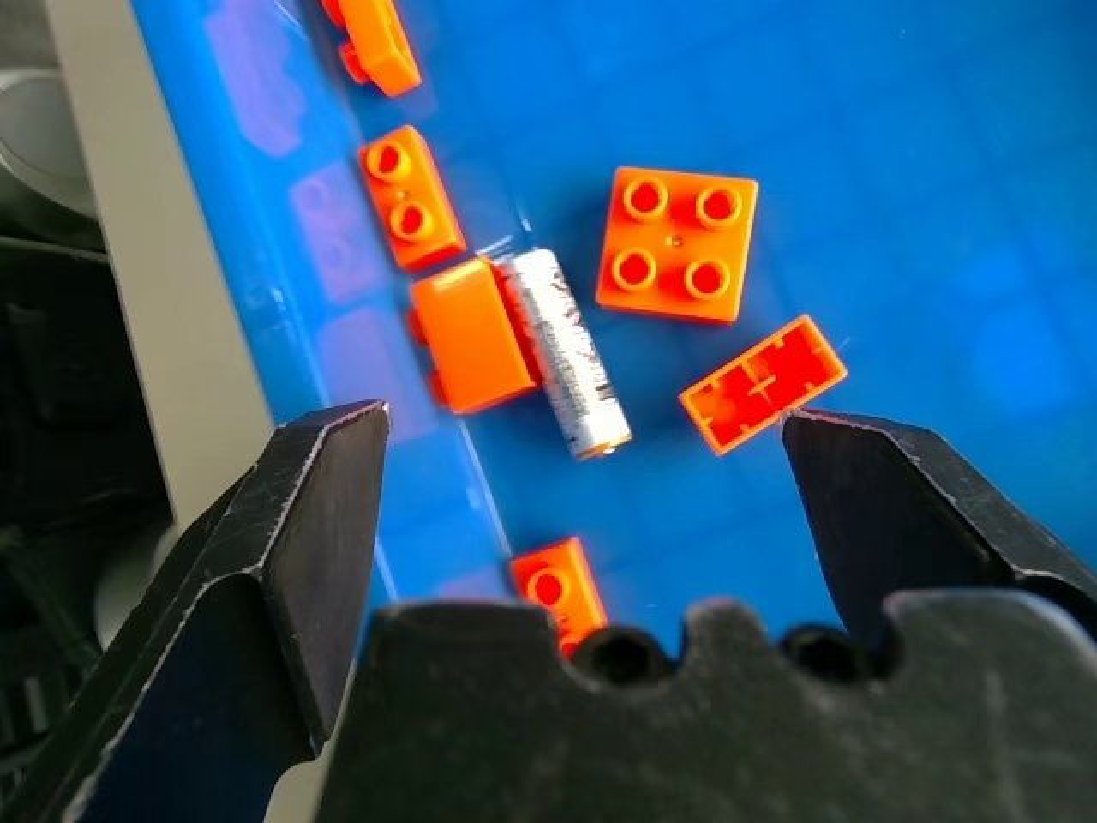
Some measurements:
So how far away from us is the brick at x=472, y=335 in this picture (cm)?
15.1 cm.
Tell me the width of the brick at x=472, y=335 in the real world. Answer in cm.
2.0 cm.
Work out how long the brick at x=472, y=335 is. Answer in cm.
3.2 cm.
